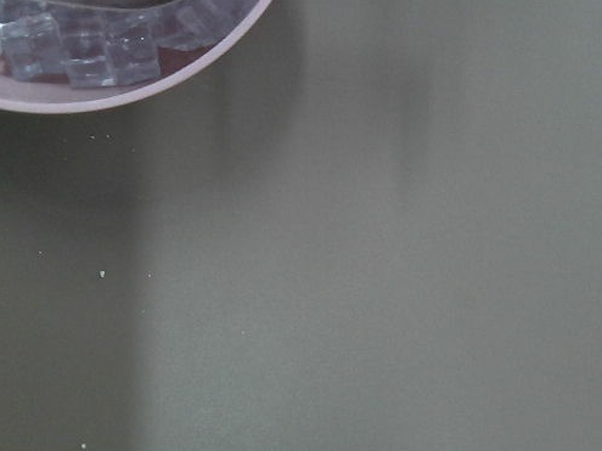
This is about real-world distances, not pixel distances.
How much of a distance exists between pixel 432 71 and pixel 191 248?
0.542 feet

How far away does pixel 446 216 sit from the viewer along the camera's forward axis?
0.320 m

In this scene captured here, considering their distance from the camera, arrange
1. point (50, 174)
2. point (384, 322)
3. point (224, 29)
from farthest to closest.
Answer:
point (384, 322) → point (50, 174) → point (224, 29)

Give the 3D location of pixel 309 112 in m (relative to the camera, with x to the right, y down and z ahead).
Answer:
(0.005, -0.062, 0.307)

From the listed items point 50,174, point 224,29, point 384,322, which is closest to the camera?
point 224,29

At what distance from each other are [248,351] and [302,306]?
40 millimetres

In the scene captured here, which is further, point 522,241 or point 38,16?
point 522,241

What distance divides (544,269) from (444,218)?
66mm

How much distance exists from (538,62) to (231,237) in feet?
0.645

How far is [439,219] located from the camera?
0.319 meters

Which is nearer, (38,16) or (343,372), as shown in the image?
(38,16)

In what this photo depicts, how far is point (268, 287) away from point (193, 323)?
0.046 meters

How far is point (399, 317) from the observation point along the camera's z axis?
1.064ft

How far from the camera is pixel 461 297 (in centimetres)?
32.6

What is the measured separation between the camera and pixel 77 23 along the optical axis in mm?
243

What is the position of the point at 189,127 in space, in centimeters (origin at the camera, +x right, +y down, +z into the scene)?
(-6.1, -5.3, 30.3)

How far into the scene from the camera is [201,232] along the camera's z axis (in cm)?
31.0

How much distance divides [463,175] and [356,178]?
0.061 m

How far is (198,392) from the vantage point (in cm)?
32.0

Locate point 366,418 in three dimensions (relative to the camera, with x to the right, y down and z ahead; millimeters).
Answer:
(38, 112, 330)

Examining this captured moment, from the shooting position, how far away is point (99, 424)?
31.8 cm

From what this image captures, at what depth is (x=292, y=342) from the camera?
321 mm

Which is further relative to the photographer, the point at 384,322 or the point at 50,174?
the point at 384,322
